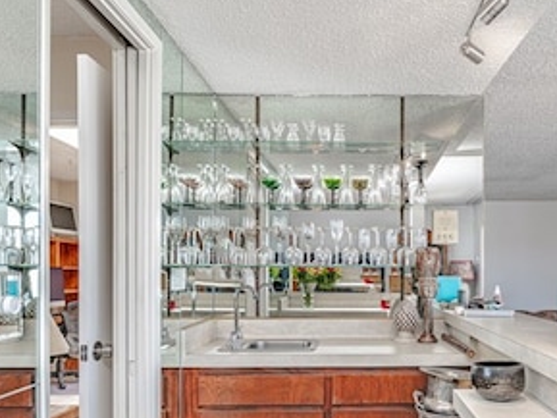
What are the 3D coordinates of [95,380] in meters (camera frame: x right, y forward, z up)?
(-0.75, 2.08, -0.74)

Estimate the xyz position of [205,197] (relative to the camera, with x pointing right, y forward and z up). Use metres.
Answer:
(-0.39, 2.93, 0.04)

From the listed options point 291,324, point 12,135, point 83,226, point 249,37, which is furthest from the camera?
point 291,324

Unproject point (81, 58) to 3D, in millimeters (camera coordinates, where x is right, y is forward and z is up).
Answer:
(-755, 2190, 579)

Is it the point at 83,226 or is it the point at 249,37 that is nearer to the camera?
the point at 83,226

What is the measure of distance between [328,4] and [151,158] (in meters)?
1.00

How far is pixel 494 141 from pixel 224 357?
332cm

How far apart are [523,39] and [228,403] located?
89.3 inches

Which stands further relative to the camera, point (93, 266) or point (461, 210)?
point (461, 210)

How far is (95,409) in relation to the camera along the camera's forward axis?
2047 millimetres

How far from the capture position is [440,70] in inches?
105

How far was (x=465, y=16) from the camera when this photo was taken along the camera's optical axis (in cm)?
210

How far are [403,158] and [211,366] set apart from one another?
5.82ft

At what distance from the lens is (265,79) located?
117 inches

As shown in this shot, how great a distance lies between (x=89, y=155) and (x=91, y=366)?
88 centimetres

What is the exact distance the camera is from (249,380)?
2.22m

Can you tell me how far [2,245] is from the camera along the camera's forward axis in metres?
1.32

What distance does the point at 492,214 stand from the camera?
8.28 metres

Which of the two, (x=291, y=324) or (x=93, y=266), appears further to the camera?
(x=291, y=324)

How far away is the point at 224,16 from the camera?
229 centimetres

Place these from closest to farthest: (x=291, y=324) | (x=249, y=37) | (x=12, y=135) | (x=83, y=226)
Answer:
1. (x=12, y=135)
2. (x=83, y=226)
3. (x=249, y=37)
4. (x=291, y=324)

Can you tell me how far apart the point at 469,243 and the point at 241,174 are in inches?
157

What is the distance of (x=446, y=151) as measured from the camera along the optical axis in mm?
3167
